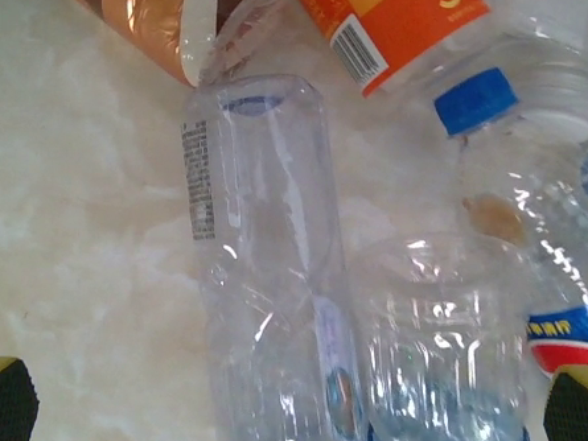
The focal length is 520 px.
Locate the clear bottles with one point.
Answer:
(267, 314)

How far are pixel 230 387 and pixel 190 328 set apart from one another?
0.112 feet

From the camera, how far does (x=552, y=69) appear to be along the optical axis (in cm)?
21.5

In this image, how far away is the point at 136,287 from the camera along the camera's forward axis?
217mm

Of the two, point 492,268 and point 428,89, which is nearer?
point 492,268

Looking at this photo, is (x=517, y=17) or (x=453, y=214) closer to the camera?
(x=517, y=17)

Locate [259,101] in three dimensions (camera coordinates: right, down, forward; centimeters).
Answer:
(-1.2, -4.2, 18.1)

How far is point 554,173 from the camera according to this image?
0.23 m

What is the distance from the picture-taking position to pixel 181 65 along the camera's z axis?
177 millimetres

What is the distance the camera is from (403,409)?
18.1cm

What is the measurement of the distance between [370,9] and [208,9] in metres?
0.06

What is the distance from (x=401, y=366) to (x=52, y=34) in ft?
0.62

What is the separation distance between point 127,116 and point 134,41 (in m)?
0.04

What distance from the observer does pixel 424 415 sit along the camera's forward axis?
0.18m

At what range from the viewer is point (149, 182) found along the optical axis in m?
0.22

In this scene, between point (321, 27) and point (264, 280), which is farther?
point (321, 27)

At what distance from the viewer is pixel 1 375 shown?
0.09 meters

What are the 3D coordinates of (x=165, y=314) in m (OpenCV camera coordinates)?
(-0.054, 0.039, 0.219)
